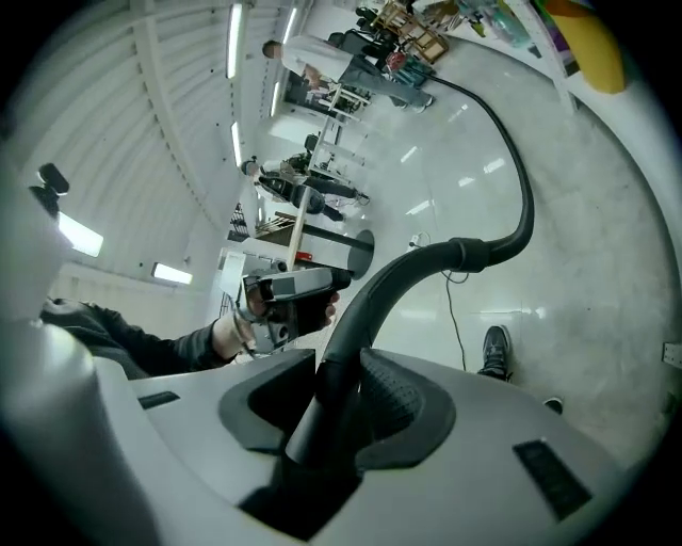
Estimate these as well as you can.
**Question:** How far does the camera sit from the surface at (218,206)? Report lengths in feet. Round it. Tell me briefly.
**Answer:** Its depth is about 12 ft.

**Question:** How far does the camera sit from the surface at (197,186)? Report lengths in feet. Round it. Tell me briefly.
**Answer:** Its depth is about 7 ft.

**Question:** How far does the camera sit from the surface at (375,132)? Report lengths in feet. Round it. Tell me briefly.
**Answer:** Its depth is about 7 ft.

